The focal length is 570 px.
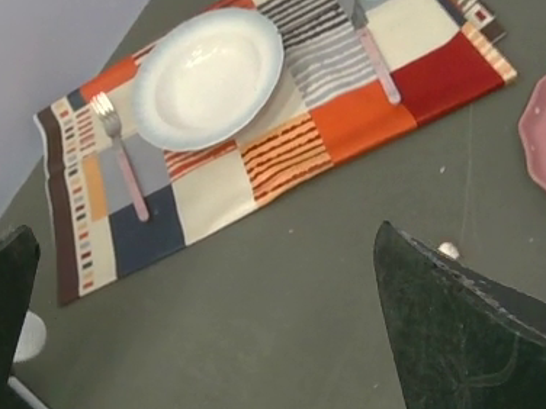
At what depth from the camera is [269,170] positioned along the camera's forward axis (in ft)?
2.053

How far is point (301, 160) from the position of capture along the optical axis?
2.016 feet

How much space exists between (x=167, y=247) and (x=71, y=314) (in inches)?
5.45

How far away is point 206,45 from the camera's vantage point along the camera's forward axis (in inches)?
28.24

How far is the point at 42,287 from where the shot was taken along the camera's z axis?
68.2 cm

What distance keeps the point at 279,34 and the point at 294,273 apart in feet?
0.908

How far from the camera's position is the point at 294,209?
0.604 meters

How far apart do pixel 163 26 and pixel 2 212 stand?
1.162 ft

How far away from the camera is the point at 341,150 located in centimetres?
60.0

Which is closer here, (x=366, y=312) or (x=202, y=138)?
(x=366, y=312)

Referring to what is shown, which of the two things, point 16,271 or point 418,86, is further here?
point 418,86

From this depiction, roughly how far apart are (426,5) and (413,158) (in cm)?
19.4

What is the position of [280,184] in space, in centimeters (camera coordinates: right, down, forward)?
(0.8, -2.2, 60.9)

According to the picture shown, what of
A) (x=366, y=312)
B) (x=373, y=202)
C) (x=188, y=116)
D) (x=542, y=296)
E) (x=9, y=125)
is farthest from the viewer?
(x=9, y=125)

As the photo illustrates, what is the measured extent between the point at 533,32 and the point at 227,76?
33.8cm

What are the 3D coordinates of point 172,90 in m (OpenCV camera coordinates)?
(-0.129, -0.146, 0.711)

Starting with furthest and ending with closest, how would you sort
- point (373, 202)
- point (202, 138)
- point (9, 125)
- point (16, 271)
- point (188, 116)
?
point (9, 125)
point (188, 116)
point (202, 138)
point (373, 202)
point (16, 271)

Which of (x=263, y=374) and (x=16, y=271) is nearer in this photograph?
(x=16, y=271)

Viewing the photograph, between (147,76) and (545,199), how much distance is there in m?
0.474

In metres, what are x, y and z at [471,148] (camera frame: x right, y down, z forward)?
(0.189, -0.055, 0.563)

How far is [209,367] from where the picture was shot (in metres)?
0.564

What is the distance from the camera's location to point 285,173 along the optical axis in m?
0.614

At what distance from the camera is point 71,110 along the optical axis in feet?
2.587
